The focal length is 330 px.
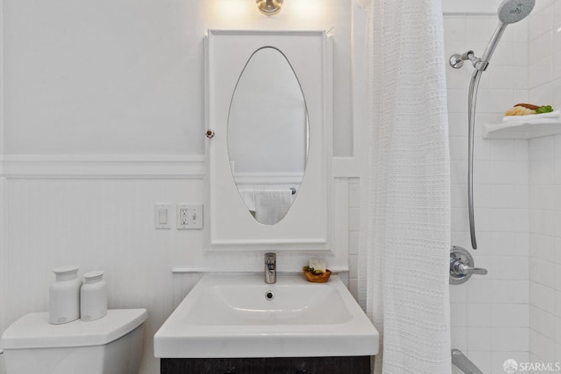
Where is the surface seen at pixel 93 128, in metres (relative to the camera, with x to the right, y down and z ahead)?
(-0.82, -0.26, 1.44)

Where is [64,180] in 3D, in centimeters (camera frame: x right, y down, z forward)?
(-94, -3, 144)

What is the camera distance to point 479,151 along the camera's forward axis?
4.63 ft

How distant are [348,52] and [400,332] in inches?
44.9

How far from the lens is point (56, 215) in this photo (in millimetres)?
1433

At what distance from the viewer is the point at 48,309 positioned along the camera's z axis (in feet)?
4.24

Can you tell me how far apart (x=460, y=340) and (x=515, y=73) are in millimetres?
1162

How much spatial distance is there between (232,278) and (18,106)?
1.19 metres

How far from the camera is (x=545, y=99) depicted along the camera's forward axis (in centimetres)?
130

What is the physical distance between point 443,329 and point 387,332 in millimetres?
170

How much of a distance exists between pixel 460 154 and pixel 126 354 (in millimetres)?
1574

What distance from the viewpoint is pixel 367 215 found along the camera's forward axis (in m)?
1.20

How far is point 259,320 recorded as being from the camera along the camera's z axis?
50.9 inches

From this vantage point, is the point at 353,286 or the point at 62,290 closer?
the point at 62,290

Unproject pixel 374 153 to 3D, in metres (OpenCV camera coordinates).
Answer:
(0.32, -0.11, 1.13)

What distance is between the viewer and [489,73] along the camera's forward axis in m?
1.40

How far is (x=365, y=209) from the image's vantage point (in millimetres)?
1239

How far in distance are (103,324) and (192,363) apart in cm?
49

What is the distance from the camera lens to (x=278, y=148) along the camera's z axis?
1.43 metres
